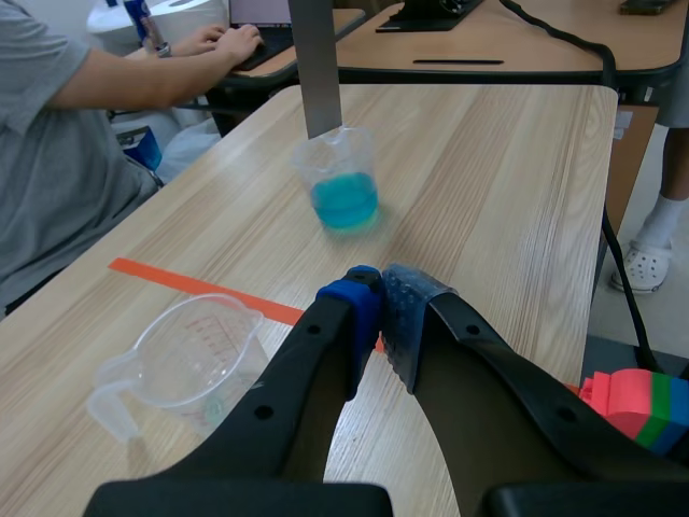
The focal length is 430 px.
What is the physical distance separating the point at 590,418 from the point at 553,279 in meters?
0.354

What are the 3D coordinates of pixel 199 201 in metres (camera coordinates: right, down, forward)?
(-0.212, -0.092, 0.604)

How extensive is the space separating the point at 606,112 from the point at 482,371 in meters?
0.638

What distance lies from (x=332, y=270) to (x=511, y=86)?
0.469 m

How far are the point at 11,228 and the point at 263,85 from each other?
57.9 cm

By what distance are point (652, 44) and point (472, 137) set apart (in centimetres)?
40.4

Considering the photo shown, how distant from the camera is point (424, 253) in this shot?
44.2cm

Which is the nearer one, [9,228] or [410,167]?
[410,167]

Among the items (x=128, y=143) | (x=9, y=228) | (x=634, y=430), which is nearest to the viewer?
(x=634, y=430)

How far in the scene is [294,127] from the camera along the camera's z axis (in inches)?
28.36

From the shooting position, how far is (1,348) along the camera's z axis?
0.459m

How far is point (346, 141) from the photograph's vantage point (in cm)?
49.3

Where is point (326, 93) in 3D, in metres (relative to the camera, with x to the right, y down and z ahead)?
(-0.020, -0.160, 0.389)

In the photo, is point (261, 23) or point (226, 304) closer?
point (226, 304)

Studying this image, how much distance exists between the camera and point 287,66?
0.977 metres

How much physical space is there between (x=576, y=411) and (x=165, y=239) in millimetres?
561

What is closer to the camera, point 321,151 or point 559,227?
point 559,227

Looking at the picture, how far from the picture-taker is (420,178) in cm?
54.2

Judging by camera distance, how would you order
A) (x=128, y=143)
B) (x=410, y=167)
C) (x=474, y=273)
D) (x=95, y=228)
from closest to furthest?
(x=474, y=273)
(x=410, y=167)
(x=95, y=228)
(x=128, y=143)

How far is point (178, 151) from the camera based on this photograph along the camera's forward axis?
6.774ft

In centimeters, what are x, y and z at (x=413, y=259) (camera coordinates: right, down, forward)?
(6.8, -0.8, 43.8)

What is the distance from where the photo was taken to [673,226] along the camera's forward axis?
1213mm

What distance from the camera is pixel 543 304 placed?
36.9 cm
